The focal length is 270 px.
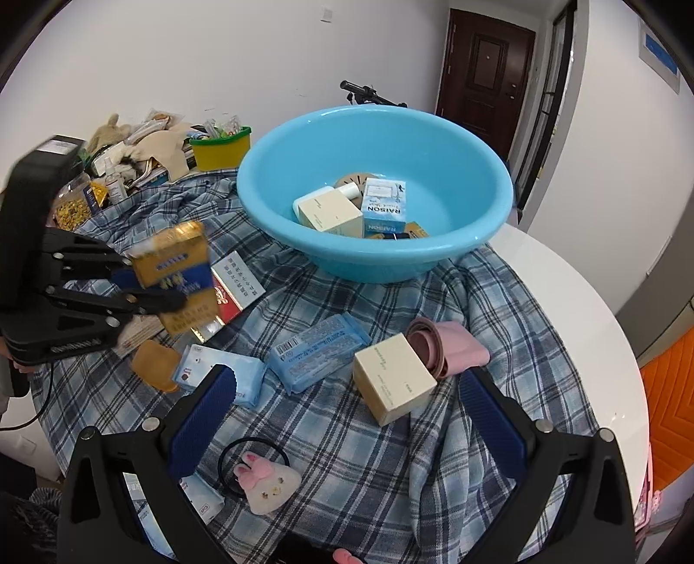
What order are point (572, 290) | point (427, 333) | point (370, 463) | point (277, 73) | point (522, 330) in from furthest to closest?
1. point (277, 73)
2. point (572, 290)
3. point (522, 330)
4. point (427, 333)
5. point (370, 463)

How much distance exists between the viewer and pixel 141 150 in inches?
16.90

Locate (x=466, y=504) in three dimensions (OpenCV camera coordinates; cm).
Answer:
(8.7, 15.4, 13.1)

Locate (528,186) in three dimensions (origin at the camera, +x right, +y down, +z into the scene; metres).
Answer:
(1.703, -0.972, 1.909)

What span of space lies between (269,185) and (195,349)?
0.20 meters

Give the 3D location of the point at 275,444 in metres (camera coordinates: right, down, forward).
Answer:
(-0.056, 0.123, 0.185)

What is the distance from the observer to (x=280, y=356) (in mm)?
216

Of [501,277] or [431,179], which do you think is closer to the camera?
[501,277]

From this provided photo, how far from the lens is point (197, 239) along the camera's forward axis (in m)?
0.16

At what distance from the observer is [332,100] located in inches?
48.37

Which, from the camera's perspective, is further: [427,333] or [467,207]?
[467,207]

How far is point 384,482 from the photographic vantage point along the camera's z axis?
0.17m

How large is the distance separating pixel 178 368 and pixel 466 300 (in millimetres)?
306

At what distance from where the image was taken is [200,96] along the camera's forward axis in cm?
61.2

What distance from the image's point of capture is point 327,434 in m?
0.19

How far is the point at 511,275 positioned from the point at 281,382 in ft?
0.98

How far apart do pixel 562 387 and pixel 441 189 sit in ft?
1.00

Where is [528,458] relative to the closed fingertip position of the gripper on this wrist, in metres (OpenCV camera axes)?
(0.051, 0.012, -0.078)

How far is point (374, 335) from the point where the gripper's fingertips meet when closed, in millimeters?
128

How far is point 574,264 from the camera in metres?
1.19

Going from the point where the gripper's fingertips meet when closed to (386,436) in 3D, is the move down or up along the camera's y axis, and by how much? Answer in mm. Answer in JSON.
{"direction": "down", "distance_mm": 83}

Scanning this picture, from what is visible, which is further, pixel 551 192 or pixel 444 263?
pixel 551 192

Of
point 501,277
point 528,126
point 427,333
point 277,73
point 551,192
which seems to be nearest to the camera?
point 427,333

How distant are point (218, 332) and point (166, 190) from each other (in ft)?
1.18

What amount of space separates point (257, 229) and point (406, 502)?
359 millimetres

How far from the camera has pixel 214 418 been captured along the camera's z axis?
0.08 metres

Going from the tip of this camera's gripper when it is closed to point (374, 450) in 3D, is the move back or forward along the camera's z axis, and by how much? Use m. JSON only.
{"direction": "forward", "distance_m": 0.055}
